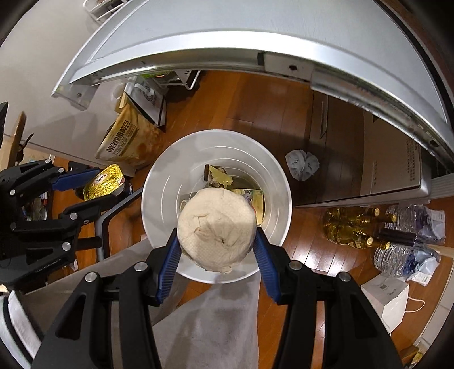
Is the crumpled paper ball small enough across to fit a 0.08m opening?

yes

